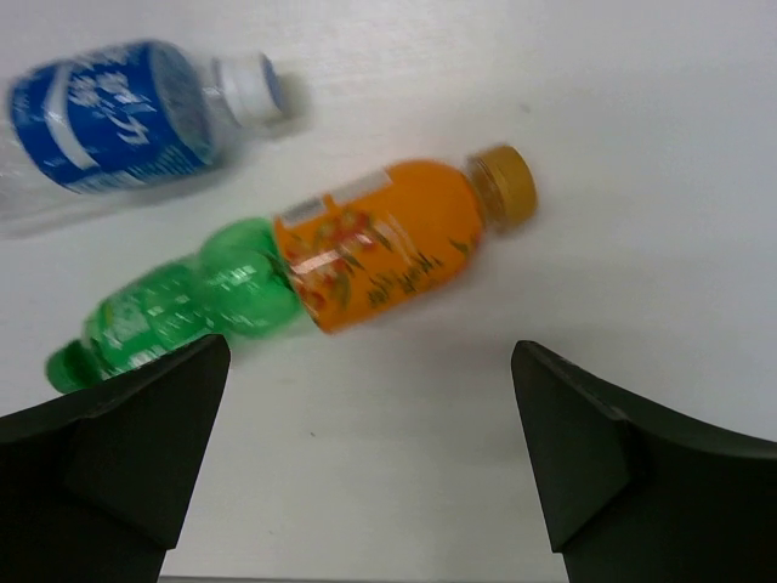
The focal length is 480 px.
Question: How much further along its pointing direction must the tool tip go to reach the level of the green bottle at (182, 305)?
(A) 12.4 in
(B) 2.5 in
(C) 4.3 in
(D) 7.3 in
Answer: (B)

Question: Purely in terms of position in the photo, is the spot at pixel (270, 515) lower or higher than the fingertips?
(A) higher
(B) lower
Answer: (B)

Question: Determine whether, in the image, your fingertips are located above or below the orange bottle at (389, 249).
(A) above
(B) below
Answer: (B)

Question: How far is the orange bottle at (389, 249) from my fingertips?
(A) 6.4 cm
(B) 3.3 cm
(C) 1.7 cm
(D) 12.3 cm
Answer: (A)

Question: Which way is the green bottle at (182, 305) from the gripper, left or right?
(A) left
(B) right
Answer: (A)

